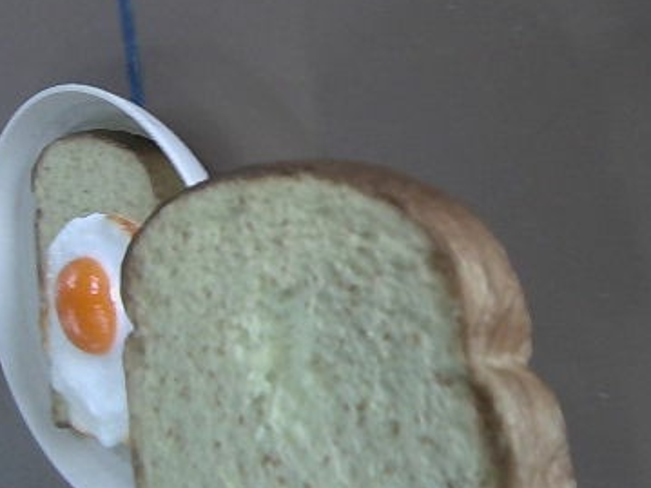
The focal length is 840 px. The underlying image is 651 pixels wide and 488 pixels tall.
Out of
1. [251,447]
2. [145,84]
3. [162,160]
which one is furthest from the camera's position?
[145,84]

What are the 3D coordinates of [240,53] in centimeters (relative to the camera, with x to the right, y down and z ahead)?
(-3.4, -7.7, 34.1)

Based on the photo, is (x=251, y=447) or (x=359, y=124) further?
(x=359, y=124)

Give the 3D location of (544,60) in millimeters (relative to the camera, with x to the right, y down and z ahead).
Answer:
(67, -56, 249)

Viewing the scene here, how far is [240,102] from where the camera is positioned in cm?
34.6

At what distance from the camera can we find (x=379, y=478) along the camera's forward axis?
144 millimetres

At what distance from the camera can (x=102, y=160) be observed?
1.239ft

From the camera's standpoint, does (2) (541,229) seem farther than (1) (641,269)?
Yes

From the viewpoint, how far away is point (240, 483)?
0.16 meters

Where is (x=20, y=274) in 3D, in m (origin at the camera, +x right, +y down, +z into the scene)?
(-0.156, 0.015, 0.458)

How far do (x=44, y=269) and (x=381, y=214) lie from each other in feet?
1.02

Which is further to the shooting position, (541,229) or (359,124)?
(359,124)

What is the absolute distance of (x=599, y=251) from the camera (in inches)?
9.82

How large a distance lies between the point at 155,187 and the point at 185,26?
0.07 meters

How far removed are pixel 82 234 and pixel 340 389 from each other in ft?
0.84

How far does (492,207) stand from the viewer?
27.3 centimetres

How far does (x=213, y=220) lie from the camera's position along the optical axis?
0.530 feet

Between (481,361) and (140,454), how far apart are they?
3.09 inches

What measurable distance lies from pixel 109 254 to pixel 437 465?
0.836 ft

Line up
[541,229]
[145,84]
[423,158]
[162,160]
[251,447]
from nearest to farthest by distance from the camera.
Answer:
1. [251,447]
2. [541,229]
3. [423,158]
4. [162,160]
5. [145,84]

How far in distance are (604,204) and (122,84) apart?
0.24 m

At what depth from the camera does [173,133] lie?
0.38 m

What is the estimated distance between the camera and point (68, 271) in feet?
1.25
